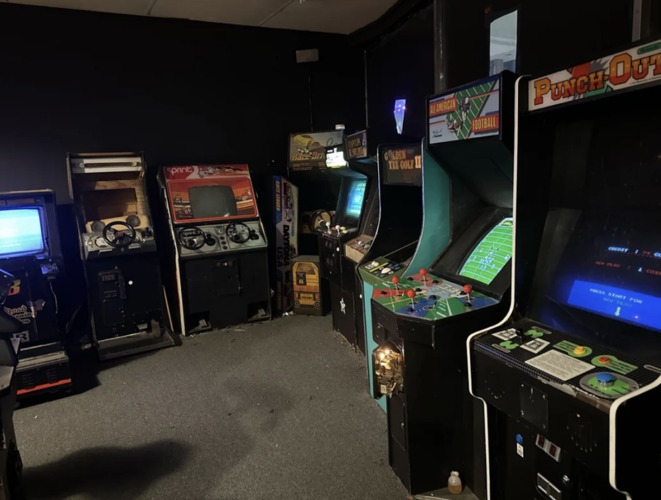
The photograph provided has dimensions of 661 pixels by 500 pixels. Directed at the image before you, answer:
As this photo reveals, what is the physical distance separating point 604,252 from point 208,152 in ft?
13.5

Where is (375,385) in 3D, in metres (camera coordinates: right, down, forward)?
(0.21, 0.62, 2.08)

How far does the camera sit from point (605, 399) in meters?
1.06

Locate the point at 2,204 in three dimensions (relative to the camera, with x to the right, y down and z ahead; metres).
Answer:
(-2.44, -0.34, 3.37)

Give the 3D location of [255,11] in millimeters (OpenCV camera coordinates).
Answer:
(-717, -2285, 4358)

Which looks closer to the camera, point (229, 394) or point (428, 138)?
point (428, 138)

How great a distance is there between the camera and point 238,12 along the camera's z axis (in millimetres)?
4369

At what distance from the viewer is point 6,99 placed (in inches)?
155

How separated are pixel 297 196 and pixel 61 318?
2.50 meters

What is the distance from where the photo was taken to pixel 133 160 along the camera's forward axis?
397 centimetres

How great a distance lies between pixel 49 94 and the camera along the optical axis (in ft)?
13.4

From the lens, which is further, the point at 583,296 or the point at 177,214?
the point at 177,214

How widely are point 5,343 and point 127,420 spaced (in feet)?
4.41

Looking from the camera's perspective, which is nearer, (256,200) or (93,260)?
(93,260)

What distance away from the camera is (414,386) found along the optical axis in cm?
194

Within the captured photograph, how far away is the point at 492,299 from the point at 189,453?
1789 millimetres

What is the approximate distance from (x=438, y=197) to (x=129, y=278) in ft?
9.18

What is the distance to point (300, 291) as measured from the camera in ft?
14.9

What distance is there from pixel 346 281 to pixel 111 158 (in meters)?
2.30

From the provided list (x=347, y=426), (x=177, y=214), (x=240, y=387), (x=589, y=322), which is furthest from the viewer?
(x=177, y=214)

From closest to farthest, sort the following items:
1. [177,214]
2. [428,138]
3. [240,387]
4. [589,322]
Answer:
[589,322]
[428,138]
[240,387]
[177,214]

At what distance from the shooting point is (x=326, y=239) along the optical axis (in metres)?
3.74

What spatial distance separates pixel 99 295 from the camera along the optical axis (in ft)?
12.4
